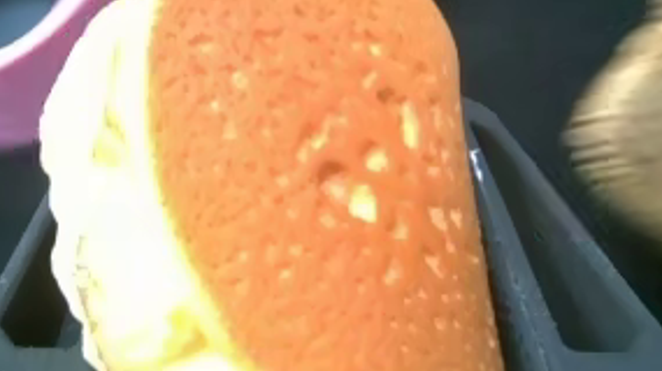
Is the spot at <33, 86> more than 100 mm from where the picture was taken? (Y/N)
Y.
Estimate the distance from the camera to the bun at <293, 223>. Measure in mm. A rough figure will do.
81
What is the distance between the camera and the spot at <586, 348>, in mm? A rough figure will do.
101
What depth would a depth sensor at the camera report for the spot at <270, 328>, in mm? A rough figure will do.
73
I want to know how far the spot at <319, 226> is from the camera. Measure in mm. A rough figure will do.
83
